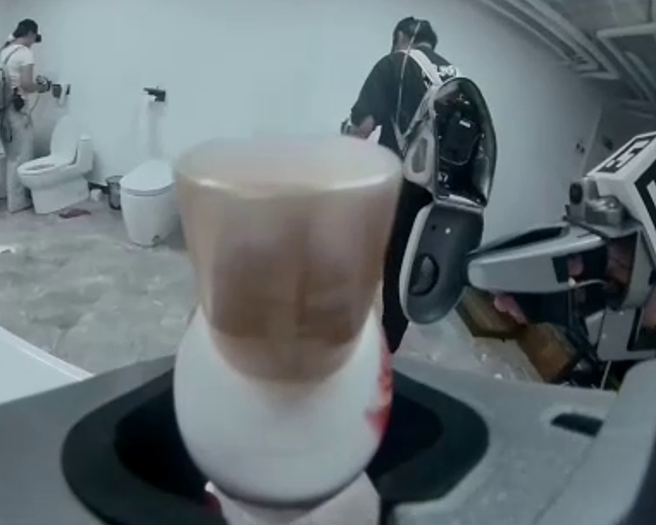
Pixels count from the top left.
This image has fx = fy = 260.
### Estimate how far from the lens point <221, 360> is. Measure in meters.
The camera is 0.076 meters from point <221, 360>.

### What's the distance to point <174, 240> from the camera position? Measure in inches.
It's 73.9 inches away.

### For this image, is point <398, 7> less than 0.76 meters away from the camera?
no

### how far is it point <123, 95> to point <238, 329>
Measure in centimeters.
Straight line: 287.0 centimeters.

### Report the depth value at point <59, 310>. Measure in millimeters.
Roughly 950 millimeters.

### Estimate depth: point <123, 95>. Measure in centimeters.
163.1 centimeters, roughly.

